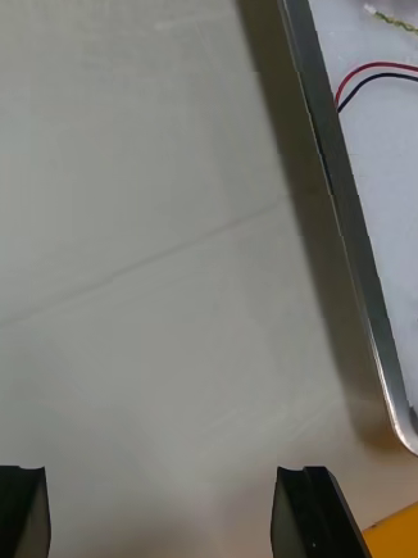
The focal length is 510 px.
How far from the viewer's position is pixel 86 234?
223 mm

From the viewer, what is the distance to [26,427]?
0.773 feet

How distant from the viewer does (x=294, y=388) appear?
0.899 feet

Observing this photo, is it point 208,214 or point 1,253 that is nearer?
point 1,253

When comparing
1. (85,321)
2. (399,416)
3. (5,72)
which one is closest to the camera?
(5,72)

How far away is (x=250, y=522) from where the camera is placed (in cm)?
28.3

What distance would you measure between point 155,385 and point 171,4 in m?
0.176

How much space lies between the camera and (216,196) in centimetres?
23.7

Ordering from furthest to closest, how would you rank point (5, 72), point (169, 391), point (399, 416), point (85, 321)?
1. point (399, 416)
2. point (169, 391)
3. point (85, 321)
4. point (5, 72)

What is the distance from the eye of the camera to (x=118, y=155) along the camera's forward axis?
0.718ft

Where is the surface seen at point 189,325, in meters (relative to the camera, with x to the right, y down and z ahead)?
(-0.010, 0.022, 0.248)

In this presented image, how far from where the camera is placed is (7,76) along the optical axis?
0.197 metres

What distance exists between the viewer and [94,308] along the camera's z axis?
23.2cm

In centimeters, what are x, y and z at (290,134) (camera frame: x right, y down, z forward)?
(3.9, -7.0, 24.3)

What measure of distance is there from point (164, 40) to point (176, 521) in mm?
236

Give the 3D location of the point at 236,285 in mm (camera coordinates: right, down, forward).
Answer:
(13, 3, 250)

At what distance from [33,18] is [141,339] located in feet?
0.490

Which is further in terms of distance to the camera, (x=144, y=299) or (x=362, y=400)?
(x=362, y=400)

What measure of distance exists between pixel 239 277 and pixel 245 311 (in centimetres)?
1.8

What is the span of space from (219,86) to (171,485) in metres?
0.198

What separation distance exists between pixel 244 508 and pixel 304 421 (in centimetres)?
5.6

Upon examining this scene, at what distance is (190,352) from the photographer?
0.251 metres

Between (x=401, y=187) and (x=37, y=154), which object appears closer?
(x=37, y=154)
